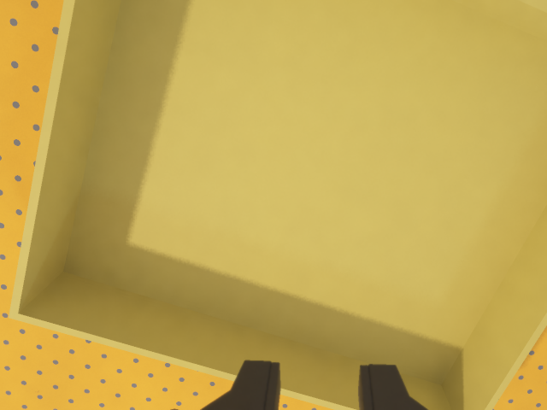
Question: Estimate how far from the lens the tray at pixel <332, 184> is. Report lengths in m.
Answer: 0.251 metres

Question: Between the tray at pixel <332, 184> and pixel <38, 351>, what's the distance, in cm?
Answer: 22.8 centimetres

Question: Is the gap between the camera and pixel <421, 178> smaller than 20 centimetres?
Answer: no

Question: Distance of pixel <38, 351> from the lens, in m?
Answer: 0.305 metres

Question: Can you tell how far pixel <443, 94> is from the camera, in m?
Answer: 0.231 metres

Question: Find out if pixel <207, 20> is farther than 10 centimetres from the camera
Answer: yes

